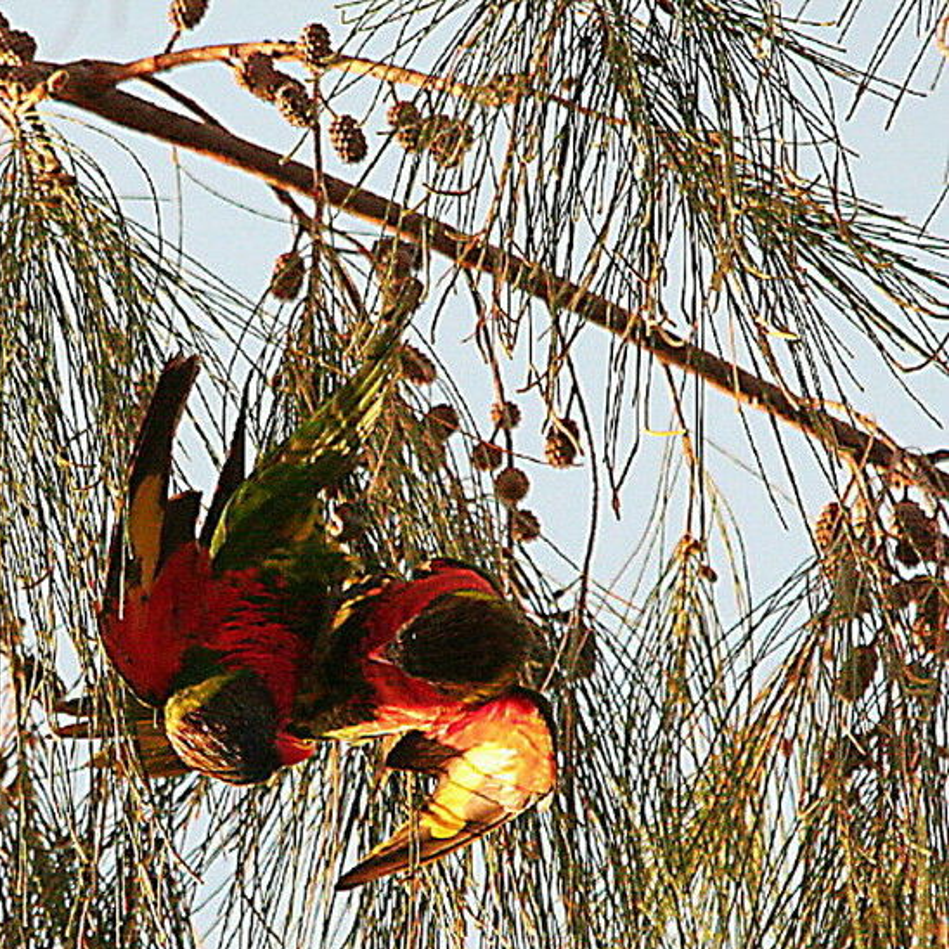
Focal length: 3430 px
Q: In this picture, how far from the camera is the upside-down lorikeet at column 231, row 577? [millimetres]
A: about 1660 mm
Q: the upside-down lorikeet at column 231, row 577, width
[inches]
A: about 4.2 in
